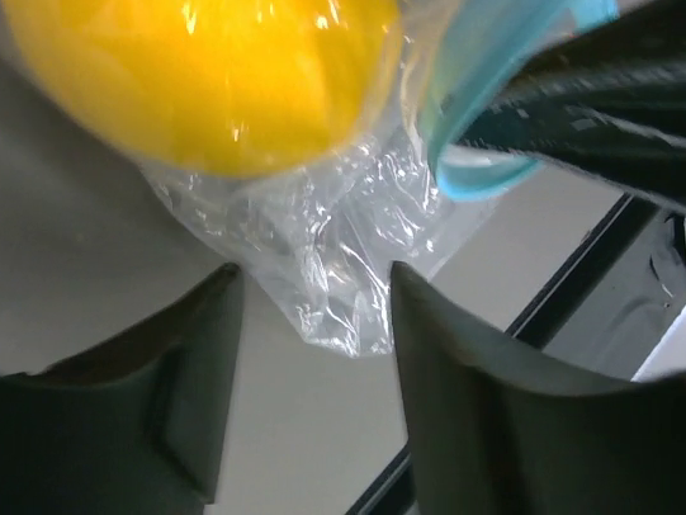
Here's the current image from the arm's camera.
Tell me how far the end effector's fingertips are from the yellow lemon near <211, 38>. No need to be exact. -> About 0.08 m
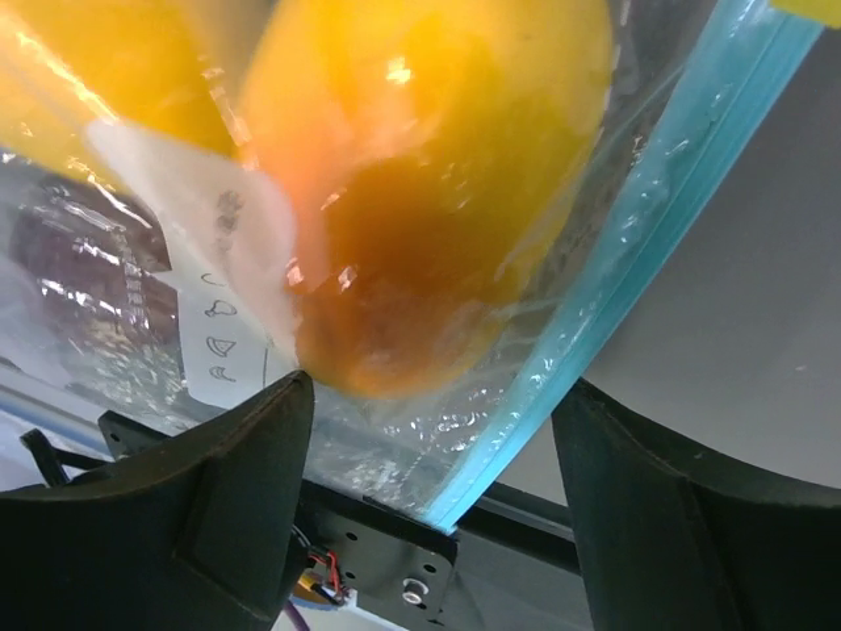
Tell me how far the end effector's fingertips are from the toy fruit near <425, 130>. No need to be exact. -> About 0.08 m
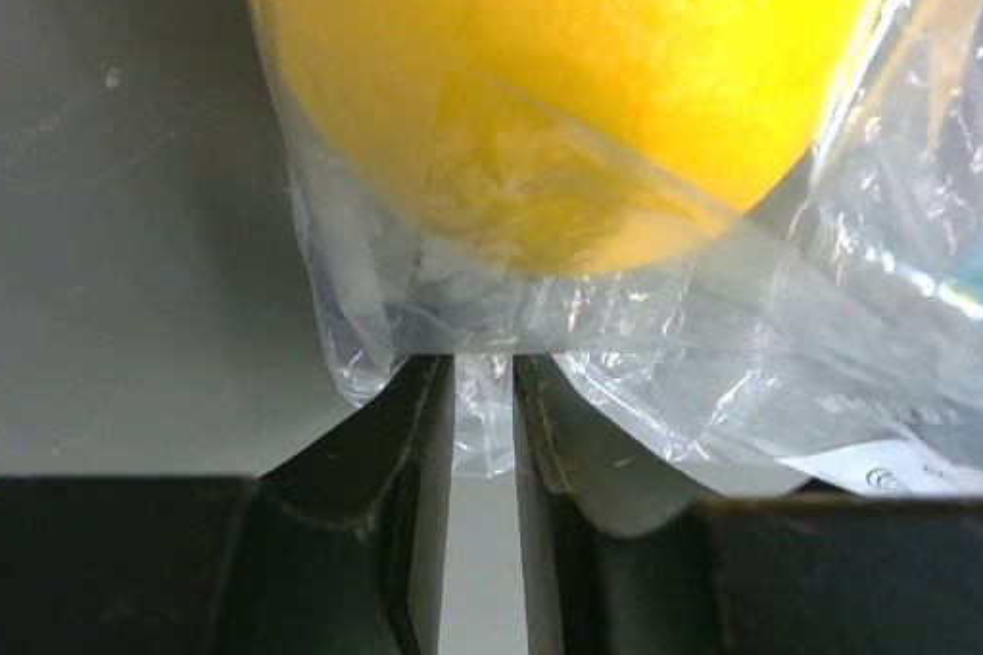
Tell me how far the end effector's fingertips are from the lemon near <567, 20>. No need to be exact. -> About 0.08 m
